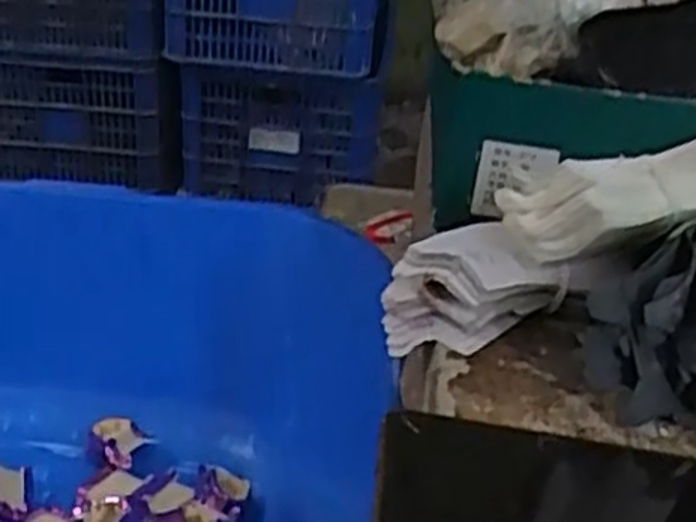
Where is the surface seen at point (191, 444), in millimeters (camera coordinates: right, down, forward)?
(-120, 141, 742)

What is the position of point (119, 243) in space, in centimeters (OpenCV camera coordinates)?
(-18.3, -1.4, 77.1)

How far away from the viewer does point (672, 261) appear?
42.6cm

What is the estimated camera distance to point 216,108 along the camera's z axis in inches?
82.16

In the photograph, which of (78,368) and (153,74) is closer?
(78,368)

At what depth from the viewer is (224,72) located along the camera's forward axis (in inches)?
82.79

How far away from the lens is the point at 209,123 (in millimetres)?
2131

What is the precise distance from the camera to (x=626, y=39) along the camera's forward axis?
54.2 centimetres

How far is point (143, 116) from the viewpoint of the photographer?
6.790 feet

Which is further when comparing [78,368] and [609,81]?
[78,368]

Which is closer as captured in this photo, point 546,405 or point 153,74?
point 546,405

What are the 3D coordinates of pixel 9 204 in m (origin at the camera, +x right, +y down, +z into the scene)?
(-0.270, -0.045, 0.760)

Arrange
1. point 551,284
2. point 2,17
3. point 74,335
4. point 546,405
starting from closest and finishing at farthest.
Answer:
1. point 546,405
2. point 551,284
3. point 74,335
4. point 2,17

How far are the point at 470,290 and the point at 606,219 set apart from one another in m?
0.070

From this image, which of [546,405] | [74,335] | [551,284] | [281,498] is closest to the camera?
[546,405]

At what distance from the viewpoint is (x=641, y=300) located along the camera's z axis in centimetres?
41.6

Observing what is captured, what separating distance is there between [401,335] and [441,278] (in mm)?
38

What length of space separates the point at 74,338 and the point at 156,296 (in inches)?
4.36

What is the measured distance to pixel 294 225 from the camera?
2.426 feet

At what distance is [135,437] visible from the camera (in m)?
0.724

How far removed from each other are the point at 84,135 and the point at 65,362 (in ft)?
4.259

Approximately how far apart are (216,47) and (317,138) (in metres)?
0.305

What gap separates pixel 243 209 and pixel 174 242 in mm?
61
